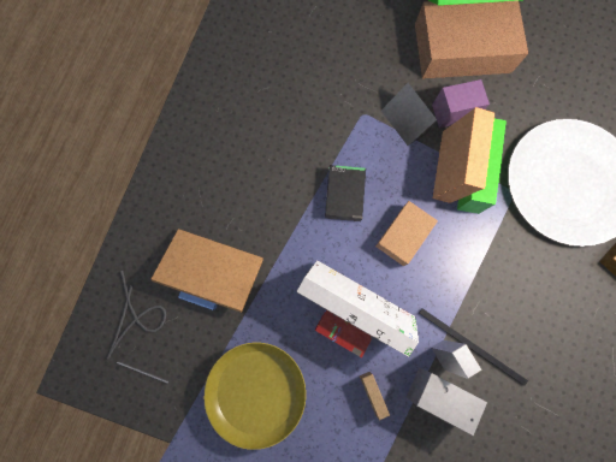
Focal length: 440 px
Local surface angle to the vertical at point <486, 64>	0 degrees
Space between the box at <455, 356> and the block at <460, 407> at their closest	13 millimetres
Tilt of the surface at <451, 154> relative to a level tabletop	79 degrees
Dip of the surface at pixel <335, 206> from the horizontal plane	0 degrees
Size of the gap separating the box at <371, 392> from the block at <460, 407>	32 millimetres
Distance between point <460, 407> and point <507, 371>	105 millimetres
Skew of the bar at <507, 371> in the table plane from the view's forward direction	58 degrees
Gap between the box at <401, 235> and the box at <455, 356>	111 millimetres
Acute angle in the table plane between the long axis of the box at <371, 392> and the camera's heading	25 degrees
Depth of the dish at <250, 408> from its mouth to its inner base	19 millimetres
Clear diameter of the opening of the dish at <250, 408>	127 millimetres
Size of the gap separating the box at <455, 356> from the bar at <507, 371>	11 millimetres
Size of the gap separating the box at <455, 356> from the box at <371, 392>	90 millimetres
